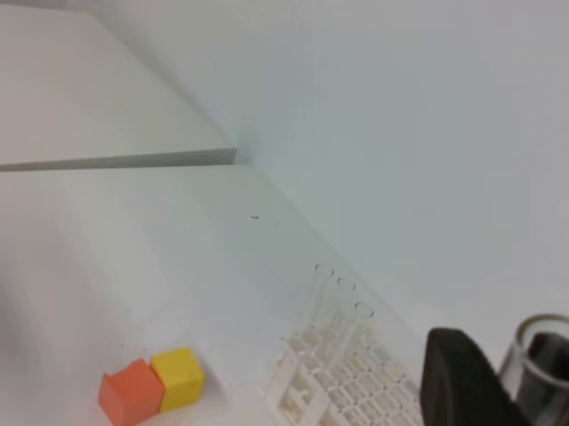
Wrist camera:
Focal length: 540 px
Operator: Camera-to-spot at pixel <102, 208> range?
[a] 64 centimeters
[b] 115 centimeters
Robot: [a] 64 centimeters
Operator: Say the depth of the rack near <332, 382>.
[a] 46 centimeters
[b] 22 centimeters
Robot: [a] 46 centimeters
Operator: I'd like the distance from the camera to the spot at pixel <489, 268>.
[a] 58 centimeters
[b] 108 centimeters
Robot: [a] 58 centimeters
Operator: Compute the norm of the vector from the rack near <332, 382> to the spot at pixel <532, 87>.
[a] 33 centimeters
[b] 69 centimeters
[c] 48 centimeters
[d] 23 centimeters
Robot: [a] 33 centimeters
